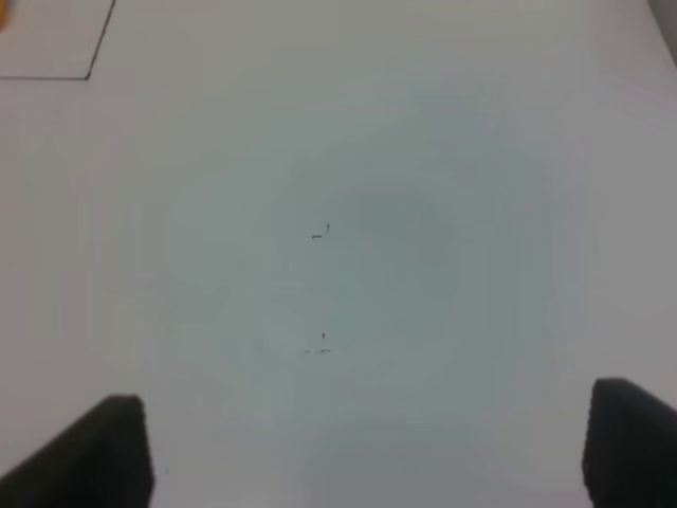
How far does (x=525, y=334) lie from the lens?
385mm

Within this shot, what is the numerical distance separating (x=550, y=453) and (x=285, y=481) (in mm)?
142

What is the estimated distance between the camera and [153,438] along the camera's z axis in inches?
13.66

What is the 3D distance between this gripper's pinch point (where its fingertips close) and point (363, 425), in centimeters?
24.0

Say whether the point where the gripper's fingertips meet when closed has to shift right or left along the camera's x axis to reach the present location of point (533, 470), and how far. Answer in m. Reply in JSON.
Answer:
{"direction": "right", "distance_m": 0.099}

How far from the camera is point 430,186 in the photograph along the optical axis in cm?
45.2

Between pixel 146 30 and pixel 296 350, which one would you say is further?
pixel 146 30

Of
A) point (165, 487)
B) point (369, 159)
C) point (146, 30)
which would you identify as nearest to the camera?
point (165, 487)

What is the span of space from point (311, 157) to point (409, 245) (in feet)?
0.34

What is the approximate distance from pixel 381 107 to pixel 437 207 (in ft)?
0.35

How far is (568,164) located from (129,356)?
1.075 feet

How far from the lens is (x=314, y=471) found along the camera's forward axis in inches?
13.29

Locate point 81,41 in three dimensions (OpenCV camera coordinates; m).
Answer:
(-0.211, -0.180, 0.535)

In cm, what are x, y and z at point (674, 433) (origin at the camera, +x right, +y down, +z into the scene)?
(5.1, 2.6, 9.7)

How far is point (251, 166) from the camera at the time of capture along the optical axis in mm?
462

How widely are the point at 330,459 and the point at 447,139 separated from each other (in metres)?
0.26

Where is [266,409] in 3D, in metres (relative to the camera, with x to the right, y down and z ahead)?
(-0.039, 0.084, 0.357)

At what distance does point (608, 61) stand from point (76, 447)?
541 mm

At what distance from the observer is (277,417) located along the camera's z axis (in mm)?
354

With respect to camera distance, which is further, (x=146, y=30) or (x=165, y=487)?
(x=146, y=30)

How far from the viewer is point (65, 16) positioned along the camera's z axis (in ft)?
1.82

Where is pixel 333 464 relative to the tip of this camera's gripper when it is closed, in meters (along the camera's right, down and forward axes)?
(-0.006, 0.079, 0.220)

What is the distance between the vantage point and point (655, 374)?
0.37m

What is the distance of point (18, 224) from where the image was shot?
16.92 inches

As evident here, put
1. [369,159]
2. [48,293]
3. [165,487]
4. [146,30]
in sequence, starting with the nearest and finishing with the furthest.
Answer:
[165,487] < [48,293] < [369,159] < [146,30]

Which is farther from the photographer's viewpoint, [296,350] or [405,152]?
[405,152]

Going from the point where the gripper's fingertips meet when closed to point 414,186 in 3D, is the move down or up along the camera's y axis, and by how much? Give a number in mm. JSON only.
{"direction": "up", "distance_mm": 81}
